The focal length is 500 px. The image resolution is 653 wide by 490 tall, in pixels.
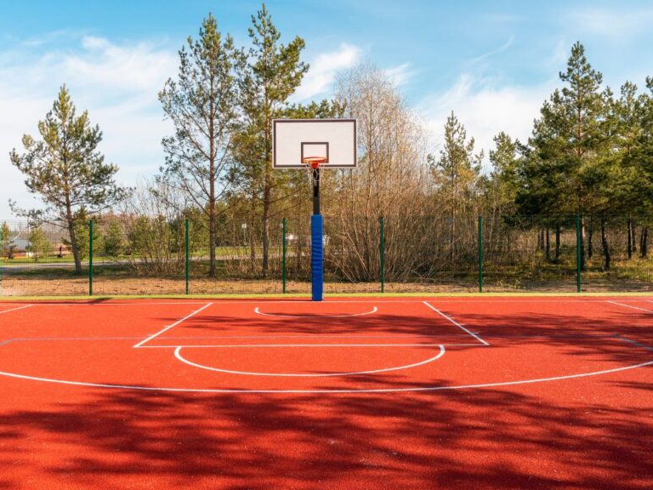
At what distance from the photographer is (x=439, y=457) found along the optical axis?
4.03 m

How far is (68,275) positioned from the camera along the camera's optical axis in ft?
86.4

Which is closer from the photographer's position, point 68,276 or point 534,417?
point 534,417

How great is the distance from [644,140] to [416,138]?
19.1m

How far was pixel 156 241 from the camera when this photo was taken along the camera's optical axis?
2414cm

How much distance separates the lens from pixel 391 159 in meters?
19.5

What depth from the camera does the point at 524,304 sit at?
45.9ft

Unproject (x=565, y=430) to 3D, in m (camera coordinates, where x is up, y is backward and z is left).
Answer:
(-1.69, -4.63, -2.19)

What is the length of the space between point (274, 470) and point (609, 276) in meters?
25.1

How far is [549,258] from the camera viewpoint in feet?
107

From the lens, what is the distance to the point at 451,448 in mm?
4203

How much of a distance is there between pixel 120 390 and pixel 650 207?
30.2 metres

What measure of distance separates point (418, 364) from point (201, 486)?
4193mm

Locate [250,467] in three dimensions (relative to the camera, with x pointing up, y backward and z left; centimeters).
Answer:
(-171, -382, 59)

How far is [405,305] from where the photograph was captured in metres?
13.6

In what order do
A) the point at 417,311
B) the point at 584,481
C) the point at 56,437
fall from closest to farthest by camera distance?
the point at 584,481 < the point at 56,437 < the point at 417,311

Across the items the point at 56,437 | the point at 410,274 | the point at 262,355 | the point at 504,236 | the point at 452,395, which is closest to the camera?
the point at 56,437

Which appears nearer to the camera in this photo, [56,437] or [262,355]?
[56,437]

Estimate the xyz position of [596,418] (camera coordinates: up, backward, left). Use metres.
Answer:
(-1.69, -4.96, -2.63)

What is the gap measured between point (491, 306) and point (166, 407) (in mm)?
10359

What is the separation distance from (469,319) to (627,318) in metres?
3.48

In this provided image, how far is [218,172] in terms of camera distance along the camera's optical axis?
22915mm
